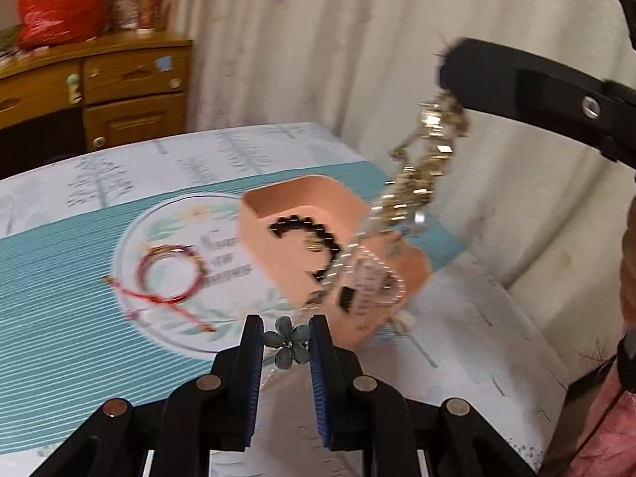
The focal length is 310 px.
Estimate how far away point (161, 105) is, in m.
0.863
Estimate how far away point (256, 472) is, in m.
0.169
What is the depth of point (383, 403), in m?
0.071
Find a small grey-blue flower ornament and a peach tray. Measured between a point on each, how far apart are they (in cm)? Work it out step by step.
Small grey-blue flower ornament: at (291, 340), depth ≈ 12.9 cm
Peach tray: at (322, 199), depth ≈ 36.9 cm
Difference in the image plane ≈ 11.0 cm
Depth difference = 36.9 − 12.9 = 24.0 cm
Distance = √(difference in the image plane² + depth difference²) = √(11.0² + 24.0²) = 26.4 cm
